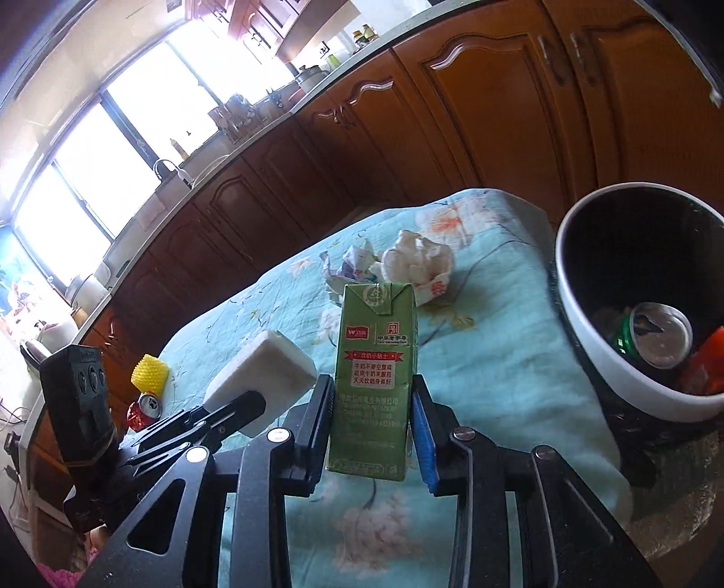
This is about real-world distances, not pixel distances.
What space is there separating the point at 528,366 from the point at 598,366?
0.04 metres

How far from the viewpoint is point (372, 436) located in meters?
0.10

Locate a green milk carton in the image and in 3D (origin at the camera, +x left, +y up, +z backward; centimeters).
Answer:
(373, 376), at (-0.3, -2.7, -11.1)

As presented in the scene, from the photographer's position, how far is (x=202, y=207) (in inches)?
43.88

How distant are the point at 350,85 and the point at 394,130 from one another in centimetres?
22.8

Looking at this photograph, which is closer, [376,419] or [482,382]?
[376,419]

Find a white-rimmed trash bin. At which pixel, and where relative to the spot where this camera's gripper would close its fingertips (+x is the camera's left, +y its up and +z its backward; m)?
(585,315), offset (-0.114, 0.034, 0.015)

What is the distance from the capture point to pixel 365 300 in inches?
4.88

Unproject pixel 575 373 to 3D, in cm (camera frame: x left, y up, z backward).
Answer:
(-11.3, -3.5, -11.8)

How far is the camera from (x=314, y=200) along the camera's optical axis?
1379mm

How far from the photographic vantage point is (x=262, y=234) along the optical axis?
132.1 centimetres

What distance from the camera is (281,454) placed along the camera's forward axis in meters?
0.07

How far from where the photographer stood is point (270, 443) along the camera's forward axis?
73mm

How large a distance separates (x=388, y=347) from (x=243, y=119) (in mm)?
1780

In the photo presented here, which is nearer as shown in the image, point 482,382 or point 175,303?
point 482,382

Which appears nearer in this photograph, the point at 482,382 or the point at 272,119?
the point at 482,382

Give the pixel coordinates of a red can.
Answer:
(143,410)

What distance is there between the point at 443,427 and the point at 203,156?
1.89 m

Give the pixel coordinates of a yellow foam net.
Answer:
[150,373]

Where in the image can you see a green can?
[656, 335]

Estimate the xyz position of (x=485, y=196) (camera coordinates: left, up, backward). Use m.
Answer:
(-0.127, 0.122, -0.264)

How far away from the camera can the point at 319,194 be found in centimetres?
137.5
